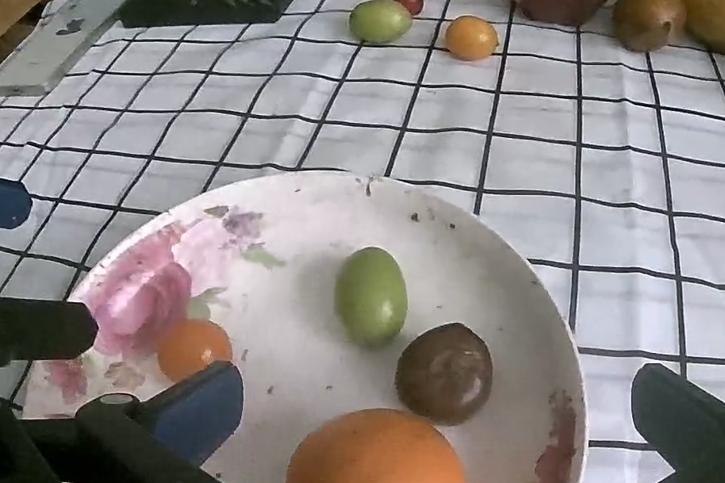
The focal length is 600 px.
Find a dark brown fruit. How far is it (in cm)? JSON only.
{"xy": [443, 374], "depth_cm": 19.3}
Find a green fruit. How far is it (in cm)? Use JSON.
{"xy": [370, 295], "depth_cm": 21.2}
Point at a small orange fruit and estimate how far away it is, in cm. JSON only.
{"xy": [192, 346], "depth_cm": 20.0}
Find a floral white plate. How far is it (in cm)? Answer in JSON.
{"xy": [319, 204], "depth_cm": 24.7}
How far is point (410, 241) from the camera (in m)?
0.239
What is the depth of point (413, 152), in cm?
30.1
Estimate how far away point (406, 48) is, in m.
0.365
